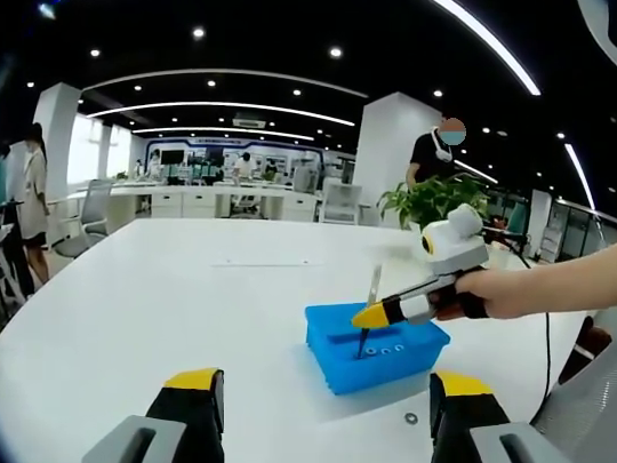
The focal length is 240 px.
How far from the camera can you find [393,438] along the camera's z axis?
15.9cm

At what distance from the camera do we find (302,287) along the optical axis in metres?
0.489

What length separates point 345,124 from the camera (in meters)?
5.036

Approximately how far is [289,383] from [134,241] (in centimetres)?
69.4

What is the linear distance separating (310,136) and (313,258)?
5.094m

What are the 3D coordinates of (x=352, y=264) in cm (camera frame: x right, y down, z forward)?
(12.4, 9.3, 66.8)

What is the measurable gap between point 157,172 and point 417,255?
554.4 cm

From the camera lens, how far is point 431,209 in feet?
2.278

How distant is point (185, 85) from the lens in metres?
3.444

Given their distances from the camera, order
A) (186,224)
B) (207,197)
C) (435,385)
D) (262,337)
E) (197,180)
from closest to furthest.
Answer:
(435,385) → (262,337) → (186,224) → (207,197) → (197,180)

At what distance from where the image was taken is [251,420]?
0.177 m

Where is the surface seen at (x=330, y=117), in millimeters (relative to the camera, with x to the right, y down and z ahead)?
(436, -2497, 4821)

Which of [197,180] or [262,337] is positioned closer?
[262,337]

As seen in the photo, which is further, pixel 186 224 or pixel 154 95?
pixel 154 95

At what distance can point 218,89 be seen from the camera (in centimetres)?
388.5

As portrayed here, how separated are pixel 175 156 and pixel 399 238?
16.790ft

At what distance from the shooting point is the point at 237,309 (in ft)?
1.242

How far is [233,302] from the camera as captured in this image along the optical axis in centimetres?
39.8

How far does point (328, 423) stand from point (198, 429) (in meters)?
0.188

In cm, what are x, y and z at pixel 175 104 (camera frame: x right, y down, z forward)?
(-284.0, -273.0, 402.7)

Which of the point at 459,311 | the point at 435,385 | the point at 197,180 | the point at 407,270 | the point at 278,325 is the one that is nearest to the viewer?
the point at 435,385

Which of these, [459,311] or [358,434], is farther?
[459,311]

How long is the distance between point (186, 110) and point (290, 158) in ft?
9.343
